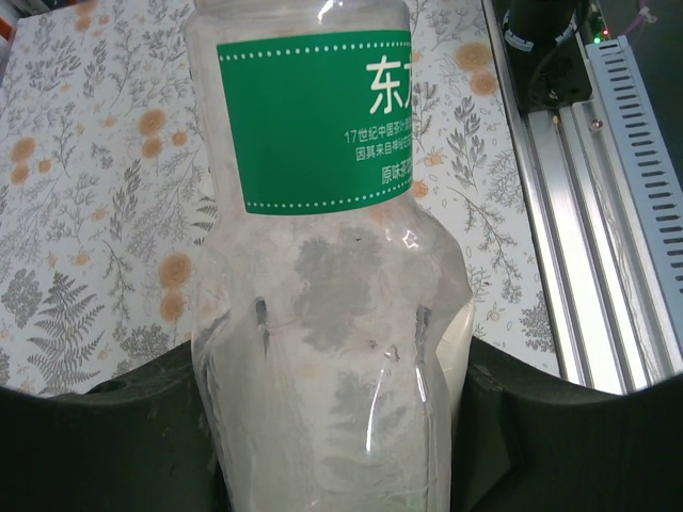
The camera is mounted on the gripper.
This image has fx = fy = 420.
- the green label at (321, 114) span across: 3.0 centimeters
